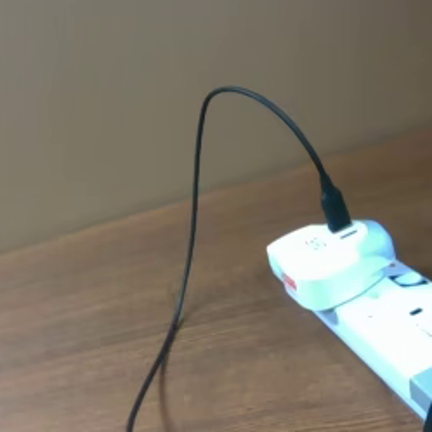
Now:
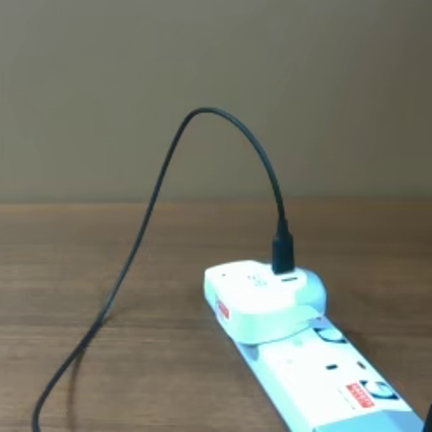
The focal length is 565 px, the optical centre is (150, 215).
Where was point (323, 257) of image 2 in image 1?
[388, 201]
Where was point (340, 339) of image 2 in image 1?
[420, 280]
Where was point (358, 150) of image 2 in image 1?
[397, 81]
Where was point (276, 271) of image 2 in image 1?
[333, 229]
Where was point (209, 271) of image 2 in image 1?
[270, 247]
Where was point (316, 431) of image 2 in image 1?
[413, 381]
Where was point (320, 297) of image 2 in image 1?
[385, 244]
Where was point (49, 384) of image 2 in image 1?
[138, 396]
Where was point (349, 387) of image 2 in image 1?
out of view
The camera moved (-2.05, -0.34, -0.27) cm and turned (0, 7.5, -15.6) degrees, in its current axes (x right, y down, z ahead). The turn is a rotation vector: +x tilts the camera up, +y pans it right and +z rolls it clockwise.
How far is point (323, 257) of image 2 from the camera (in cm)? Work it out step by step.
Same point in image 1: (388, 201)
Lens distortion: small
Without the rotation = (388, 201) rotated by (0, -7.5, 15.6) degrees = (301, 254)
Parallax in x = 301 - 323 = -22 px
Pixels from centre = 301 - 150 = 151 px
Depth = (focal length * move right - pixels from centre * move ahead) / parallax = (565 * (-2.05) - 151 * (-0.27)) / (-22) = (-1158.25 - (-40.77)) / (-22) = -1117.48 / (-22) = 50.8 cm
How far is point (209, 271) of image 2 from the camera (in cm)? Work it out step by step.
Same point in image 1: (270, 247)
Lens distortion: small
Without the rotation = (270, 247) rotated by (0, -7.5, 15.6) degrees = (183, 267)
Parallax in x = 183 - 209 = -26 px
Pixels from centre = 183 - 150 = 33 px
Depth = (focal length * move right - pixels from centre * move ahead) / parallax = (565 * (-2.05) - 33 * (-0.27)) / (-26) = (-1158.25 - (-8.91)) / (-26) = -1149.34 / (-26) = 44.2 cm
